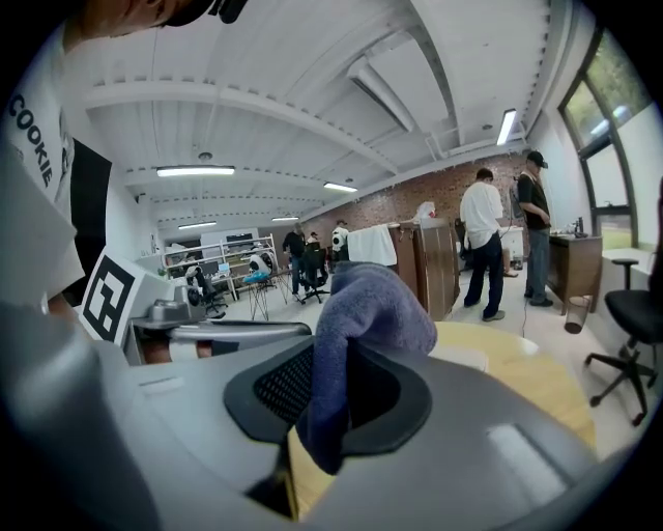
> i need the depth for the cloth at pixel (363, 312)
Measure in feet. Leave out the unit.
0.3
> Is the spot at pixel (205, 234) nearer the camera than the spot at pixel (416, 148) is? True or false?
False.
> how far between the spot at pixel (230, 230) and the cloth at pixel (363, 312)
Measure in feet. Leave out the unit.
18.8
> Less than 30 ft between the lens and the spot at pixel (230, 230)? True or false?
True.
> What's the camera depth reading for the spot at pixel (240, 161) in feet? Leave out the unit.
7.6
